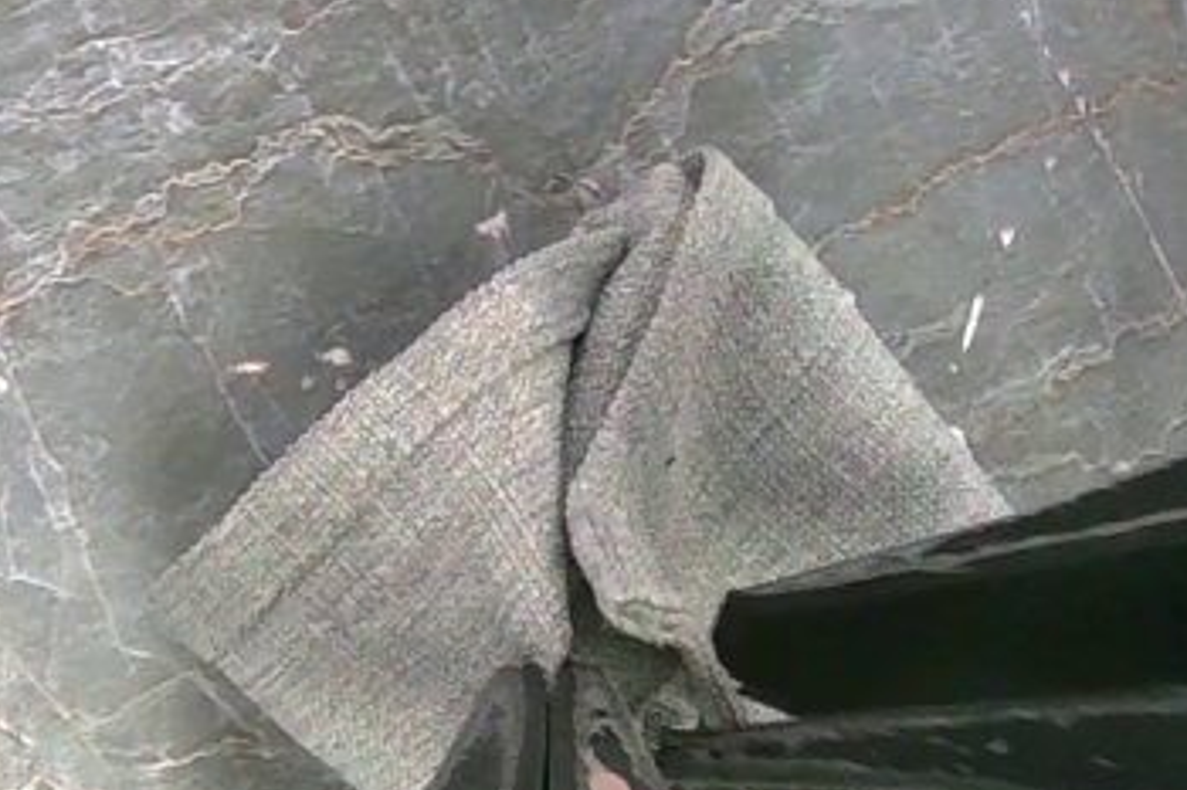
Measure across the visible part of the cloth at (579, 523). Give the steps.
Real size ≈ 8.3 cm
Opposite edges: (298, 737), (857, 313)
Size in pixels = √((857 − 298)² + (737 − 313)²) = 702 px
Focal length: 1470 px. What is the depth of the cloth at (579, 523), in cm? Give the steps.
Depth = focal length × real size ÷ size in pixels = 1470 × 8.3 ÷ 702 = 17.4 cm
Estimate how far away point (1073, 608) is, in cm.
12.5
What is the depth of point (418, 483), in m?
0.155
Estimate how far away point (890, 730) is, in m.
0.125
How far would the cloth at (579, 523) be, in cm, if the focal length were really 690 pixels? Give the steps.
Depth = focal length × real size ÷ size in pixels = 690 × 8.3 ÷ 702 = 8.2 cm
